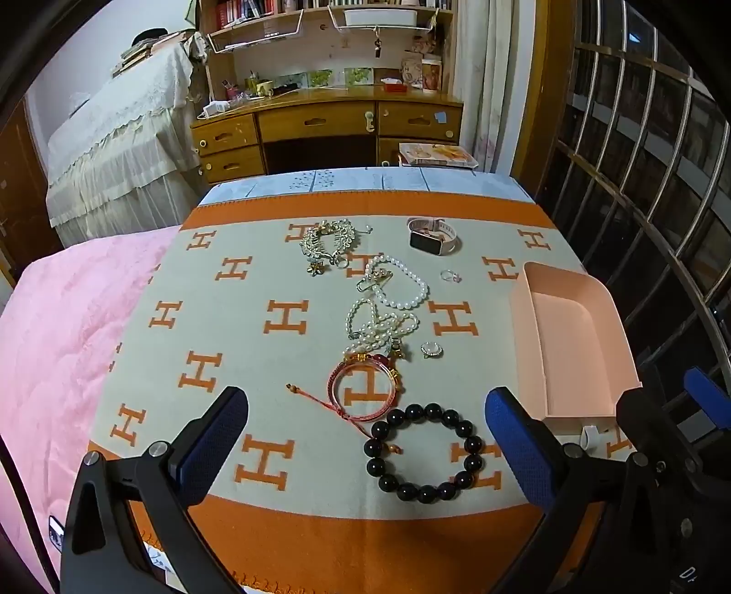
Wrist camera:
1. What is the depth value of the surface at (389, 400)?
About 228 millimeters.
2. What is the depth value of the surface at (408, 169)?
About 514 millimeters.
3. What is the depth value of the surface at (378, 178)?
About 489 millimeters.
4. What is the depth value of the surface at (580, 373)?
About 229 millimeters.
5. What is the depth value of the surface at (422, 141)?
About 990 millimeters.
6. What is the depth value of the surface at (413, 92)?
About 954 millimeters.
